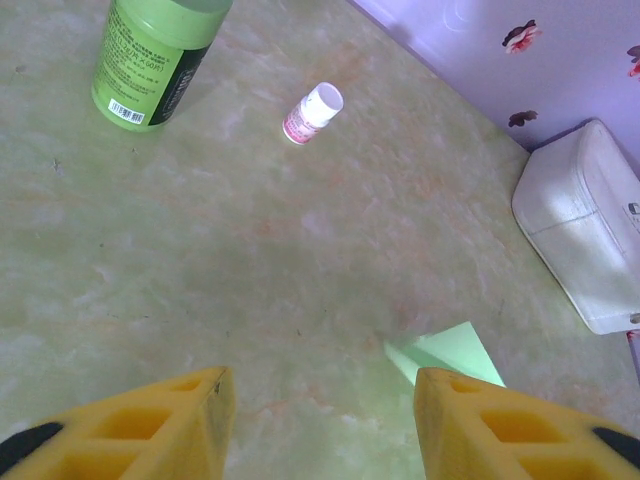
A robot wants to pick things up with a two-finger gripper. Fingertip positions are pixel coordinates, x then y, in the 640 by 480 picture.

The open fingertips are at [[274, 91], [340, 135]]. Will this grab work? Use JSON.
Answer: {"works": true}

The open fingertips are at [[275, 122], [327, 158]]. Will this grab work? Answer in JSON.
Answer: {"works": false, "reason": "slips"}

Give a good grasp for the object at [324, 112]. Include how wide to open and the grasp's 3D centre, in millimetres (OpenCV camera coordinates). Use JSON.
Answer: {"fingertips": [[287, 95], [328, 140]], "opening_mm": 49, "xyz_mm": [-10, -101, 325]}

